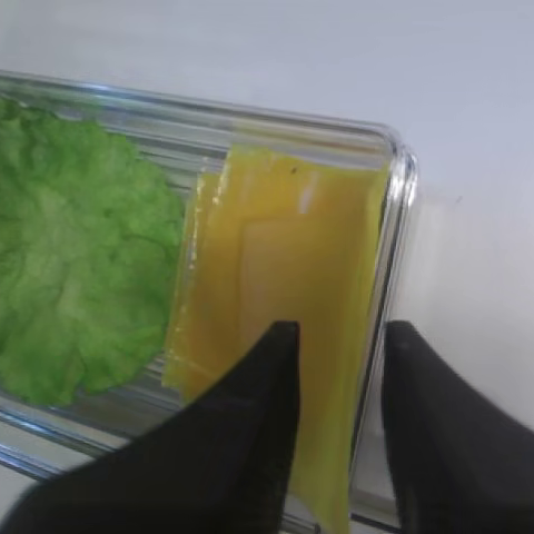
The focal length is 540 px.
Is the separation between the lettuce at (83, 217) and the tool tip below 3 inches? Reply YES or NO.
NO

